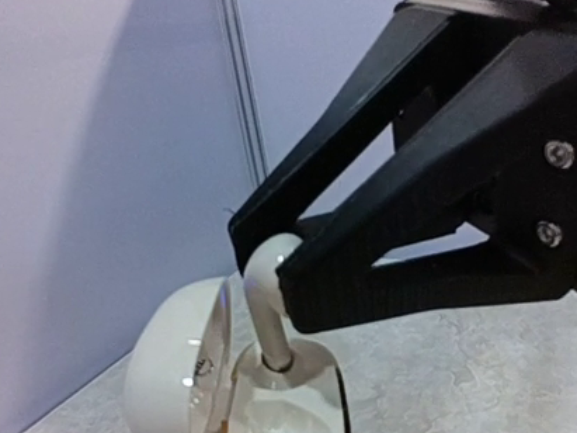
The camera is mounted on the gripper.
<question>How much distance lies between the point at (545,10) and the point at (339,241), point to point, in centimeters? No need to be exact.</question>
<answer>8 centimeters.</answer>
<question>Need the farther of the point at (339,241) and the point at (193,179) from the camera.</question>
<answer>The point at (193,179).</answer>
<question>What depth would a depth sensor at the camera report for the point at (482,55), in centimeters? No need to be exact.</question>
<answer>11 centimeters.</answer>
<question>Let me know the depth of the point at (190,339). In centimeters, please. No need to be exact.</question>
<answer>9 centimeters.</answer>
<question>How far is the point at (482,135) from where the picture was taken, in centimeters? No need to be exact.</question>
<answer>8 centimeters.</answer>
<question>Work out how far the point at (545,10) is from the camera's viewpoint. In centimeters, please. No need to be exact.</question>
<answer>10 centimeters.</answer>
